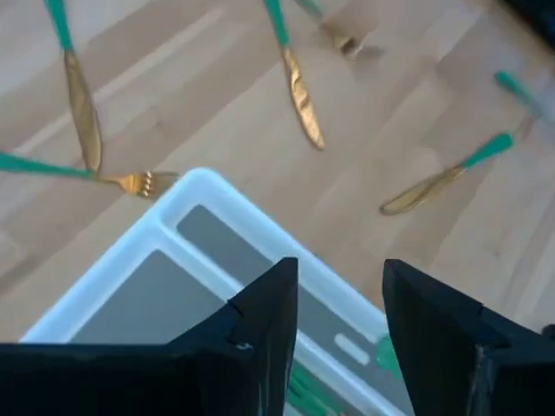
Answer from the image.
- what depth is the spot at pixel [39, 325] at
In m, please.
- Around 0.269 metres.
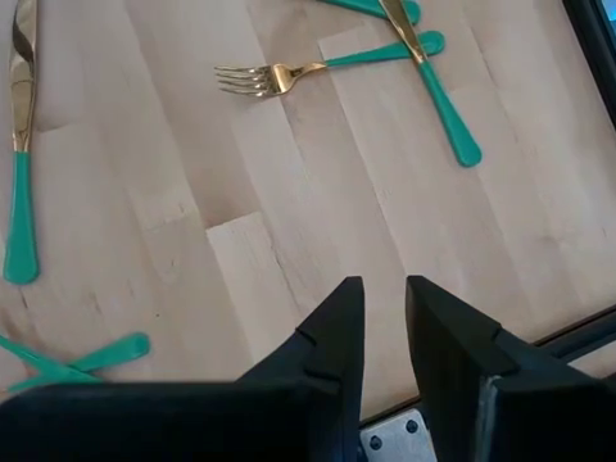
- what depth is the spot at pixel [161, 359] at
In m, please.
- Around 0.330 metres.
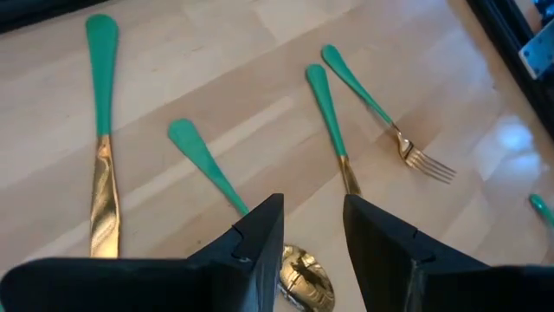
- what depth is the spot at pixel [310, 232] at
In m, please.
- Around 0.261 metres.
